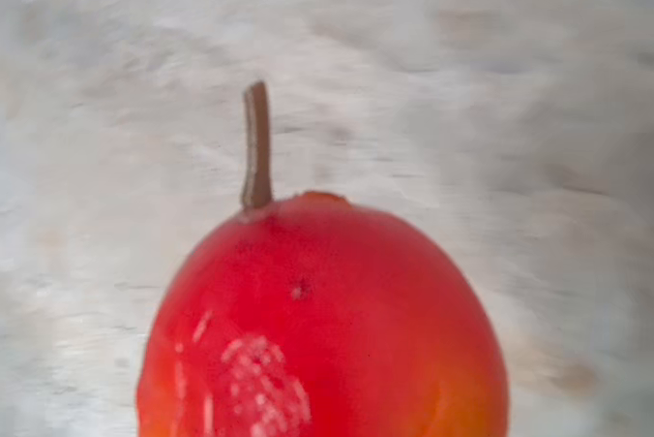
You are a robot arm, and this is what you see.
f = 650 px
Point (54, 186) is 0.0 inches above the counter.
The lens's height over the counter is 8.4 inches.
